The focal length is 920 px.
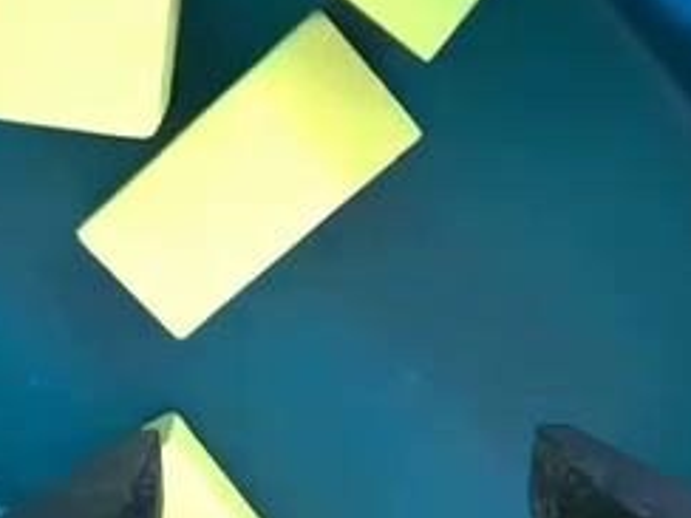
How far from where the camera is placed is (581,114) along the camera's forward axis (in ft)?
0.620

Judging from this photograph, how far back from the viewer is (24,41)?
140mm

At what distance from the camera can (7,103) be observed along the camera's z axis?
0.142m

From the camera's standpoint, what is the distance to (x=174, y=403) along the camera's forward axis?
0.199 meters

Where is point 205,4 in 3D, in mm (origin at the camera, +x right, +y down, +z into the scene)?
(-27, -48, 174)

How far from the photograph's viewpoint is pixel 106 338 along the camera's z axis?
0.192m

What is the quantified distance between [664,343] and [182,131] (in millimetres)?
114

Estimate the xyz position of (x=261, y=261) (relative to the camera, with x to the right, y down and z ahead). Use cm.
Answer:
(-1.6, 0.1, 17.4)

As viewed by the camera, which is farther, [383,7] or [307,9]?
[307,9]

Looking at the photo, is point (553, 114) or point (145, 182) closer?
point (145, 182)

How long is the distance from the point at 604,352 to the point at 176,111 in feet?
0.349

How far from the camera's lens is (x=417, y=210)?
191 millimetres

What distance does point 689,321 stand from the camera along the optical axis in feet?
0.677

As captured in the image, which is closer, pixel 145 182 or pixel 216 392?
pixel 145 182

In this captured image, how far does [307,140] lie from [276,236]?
0.062ft

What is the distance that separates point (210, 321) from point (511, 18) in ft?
0.280

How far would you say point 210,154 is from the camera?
0.166 metres

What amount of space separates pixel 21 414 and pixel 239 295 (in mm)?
56

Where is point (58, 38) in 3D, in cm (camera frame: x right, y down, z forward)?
(-4.5, -3.4, 14.1)

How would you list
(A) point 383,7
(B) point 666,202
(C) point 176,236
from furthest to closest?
(B) point 666,202 > (C) point 176,236 > (A) point 383,7

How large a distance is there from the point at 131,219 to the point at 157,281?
13mm

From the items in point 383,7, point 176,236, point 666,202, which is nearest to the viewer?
point 383,7

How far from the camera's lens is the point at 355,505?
21.2 cm
